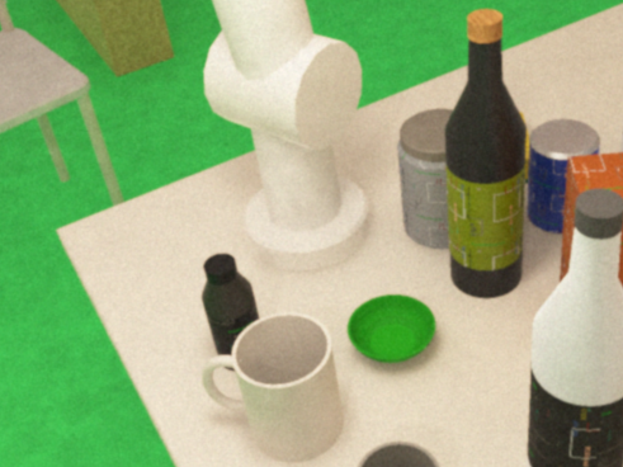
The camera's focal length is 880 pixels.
> Work out how far the bottle at (584, 372) is from the camera's viewpoint. Answer in metres.
Around 0.588 meters.
> How much distance separates the camera from the can at (552, 168), in metres?
Around 0.910 meters.
> How much distance separates the camera from the point at (213, 102), in metres?
Roughly 0.904 meters.
